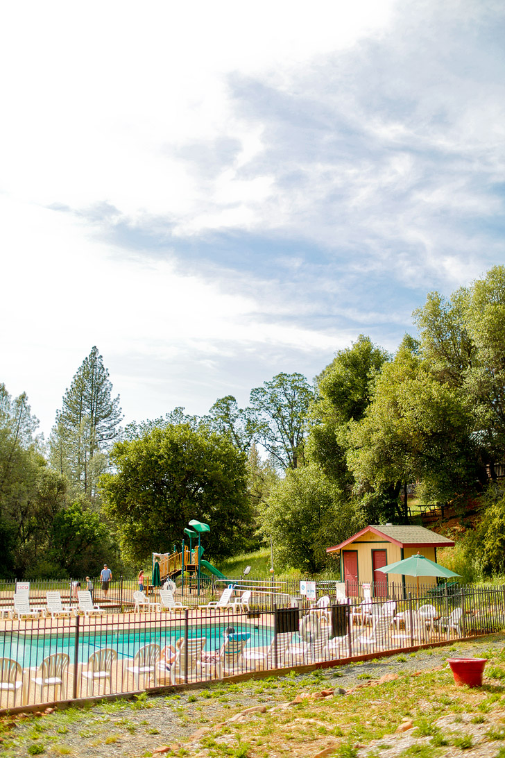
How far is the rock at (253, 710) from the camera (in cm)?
921.1
